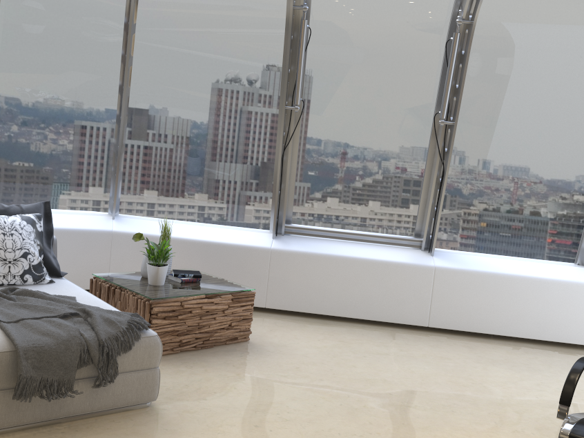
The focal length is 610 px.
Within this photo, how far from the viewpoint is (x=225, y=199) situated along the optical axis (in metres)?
6.23

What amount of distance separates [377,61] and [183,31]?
1.83 meters

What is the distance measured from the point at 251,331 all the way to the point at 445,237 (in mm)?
2381

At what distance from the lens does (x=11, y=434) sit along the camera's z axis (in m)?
2.94

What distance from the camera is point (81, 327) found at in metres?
3.22

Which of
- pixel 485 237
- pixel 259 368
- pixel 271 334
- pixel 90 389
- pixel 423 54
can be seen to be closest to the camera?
pixel 90 389

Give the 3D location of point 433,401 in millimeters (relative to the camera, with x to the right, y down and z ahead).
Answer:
(918, 1180, 4011)

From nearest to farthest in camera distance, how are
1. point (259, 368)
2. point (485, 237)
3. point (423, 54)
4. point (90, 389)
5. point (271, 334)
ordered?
point (90, 389) → point (259, 368) → point (271, 334) → point (423, 54) → point (485, 237)

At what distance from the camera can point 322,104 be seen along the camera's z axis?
19.0 ft

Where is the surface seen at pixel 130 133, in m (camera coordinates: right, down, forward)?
(-1.61, -0.85, 6.06)

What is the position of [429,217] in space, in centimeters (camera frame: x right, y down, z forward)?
(136, -1, 608)

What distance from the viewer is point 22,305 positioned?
339cm

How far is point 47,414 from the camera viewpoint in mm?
3037

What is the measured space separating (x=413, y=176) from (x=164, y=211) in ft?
8.37

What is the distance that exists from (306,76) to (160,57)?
55.3 inches

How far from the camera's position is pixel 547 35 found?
17.8ft

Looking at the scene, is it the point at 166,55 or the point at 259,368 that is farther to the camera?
the point at 166,55

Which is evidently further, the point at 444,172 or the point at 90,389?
the point at 444,172

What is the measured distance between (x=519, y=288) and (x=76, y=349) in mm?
4145

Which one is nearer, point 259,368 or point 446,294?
point 259,368

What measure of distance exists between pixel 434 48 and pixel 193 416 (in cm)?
387

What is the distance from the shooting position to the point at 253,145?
236 inches

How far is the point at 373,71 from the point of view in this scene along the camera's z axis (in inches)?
223
